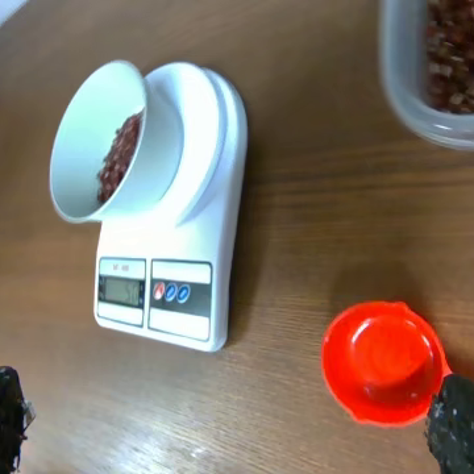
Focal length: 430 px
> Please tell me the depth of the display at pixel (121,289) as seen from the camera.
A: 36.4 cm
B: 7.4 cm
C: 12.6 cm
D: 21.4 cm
A
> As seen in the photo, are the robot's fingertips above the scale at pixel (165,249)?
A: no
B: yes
A
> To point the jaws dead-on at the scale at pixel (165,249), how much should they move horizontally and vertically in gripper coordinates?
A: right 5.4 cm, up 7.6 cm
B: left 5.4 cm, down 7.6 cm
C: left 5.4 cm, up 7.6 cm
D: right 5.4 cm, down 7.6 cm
B
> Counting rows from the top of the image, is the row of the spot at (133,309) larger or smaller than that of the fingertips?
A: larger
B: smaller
B
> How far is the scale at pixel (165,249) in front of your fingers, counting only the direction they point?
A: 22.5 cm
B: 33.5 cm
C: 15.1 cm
A
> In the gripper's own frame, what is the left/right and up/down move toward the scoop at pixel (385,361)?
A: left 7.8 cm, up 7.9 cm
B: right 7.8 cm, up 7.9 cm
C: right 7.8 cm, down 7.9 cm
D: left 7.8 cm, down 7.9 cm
C
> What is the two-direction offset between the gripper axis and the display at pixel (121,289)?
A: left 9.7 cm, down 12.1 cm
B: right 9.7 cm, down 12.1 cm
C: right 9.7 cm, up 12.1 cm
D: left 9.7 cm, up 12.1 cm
A
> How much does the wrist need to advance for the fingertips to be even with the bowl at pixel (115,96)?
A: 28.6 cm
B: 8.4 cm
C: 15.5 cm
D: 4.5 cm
A
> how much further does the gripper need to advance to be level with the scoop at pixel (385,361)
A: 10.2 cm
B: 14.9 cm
A
